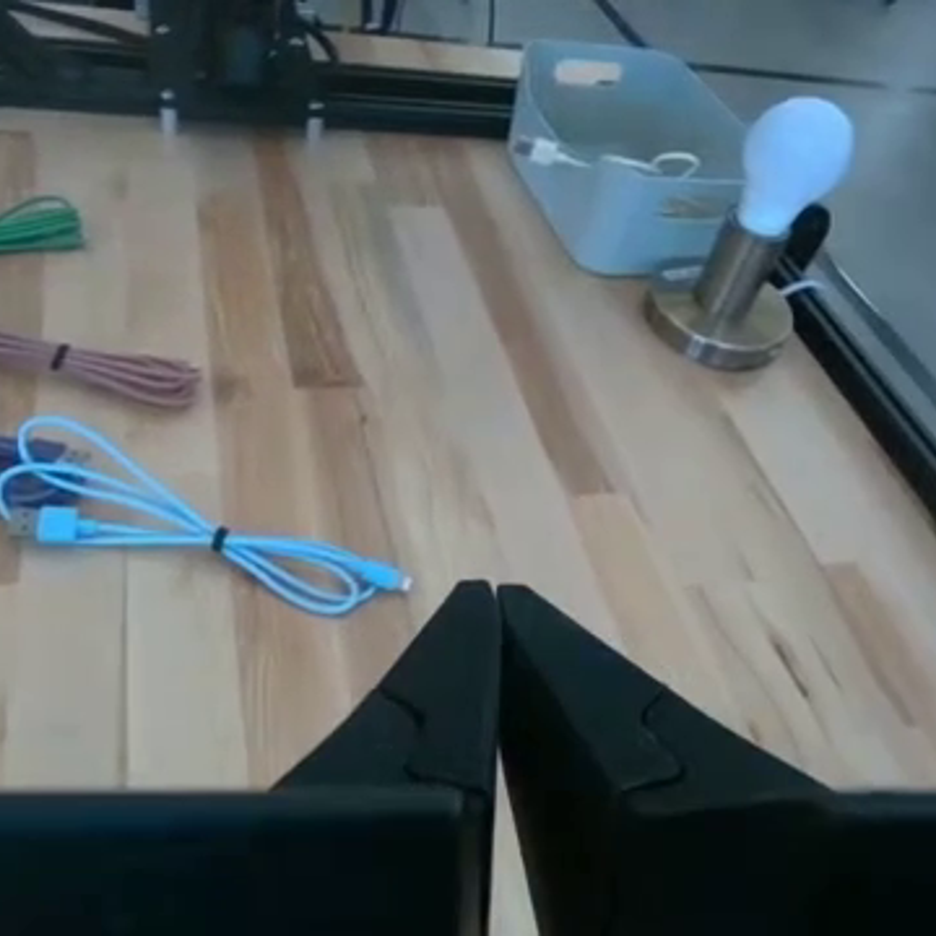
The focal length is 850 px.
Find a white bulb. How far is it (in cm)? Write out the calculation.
Location: (796, 146)
Edge pixels: (751, 127), (821, 197)
Apparent span = √((821 − 751)² + (197 − 127)²) = 99 px
True span ≈ 5.7 cm
Depth = focal length × true span ÷ apparent span = 850 × 5.7 ÷ 99 = 48.9 cm
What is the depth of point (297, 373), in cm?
47.2
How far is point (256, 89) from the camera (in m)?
0.624
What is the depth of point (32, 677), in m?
0.329
